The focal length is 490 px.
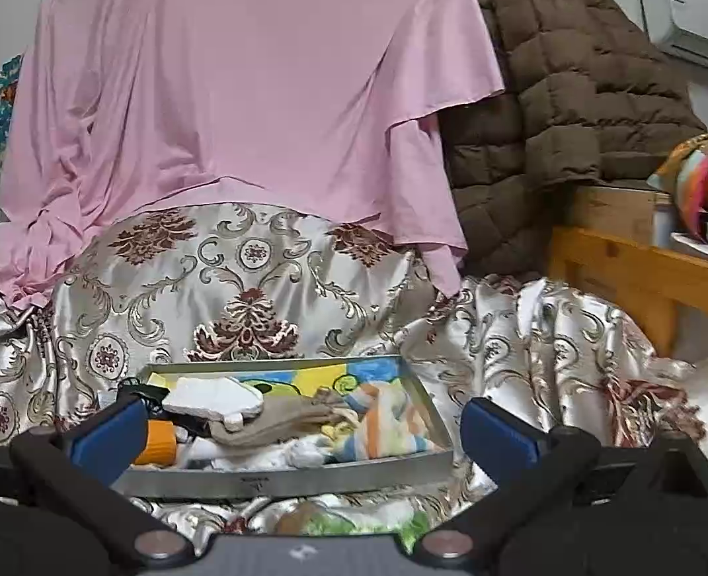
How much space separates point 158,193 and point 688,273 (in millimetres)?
1086

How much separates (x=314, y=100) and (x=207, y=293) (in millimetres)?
630

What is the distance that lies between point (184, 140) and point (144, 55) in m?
0.27

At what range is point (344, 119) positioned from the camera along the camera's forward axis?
1150 millimetres

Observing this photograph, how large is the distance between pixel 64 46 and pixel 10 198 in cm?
43.1

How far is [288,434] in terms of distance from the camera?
1.467 feet

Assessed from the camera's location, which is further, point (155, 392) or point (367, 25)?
point (367, 25)

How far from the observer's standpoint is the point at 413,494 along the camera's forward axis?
0.41 meters

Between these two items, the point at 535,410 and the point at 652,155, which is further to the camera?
the point at 652,155

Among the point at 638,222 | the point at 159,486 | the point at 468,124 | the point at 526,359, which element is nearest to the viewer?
the point at 159,486

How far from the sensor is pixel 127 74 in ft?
3.46

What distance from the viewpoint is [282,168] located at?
1118 mm

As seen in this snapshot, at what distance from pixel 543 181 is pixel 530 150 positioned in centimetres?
6.5

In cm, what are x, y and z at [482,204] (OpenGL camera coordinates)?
(23.6, 15.0, -87.0)

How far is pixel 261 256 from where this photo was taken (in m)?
0.79

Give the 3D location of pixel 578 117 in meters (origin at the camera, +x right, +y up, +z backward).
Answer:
(0.362, 0.266, -0.690)

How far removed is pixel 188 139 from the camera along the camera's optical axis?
108.3 cm

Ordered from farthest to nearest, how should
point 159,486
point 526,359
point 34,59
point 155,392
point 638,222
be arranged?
point 34,59 → point 638,222 → point 526,359 → point 155,392 → point 159,486

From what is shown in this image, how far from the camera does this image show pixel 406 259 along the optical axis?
2.785 ft

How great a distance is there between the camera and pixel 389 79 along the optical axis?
1081 mm

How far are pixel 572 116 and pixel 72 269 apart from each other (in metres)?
0.89

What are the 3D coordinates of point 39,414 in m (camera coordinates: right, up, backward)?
(-0.361, -0.150, -0.471)

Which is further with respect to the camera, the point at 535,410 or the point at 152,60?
the point at 152,60
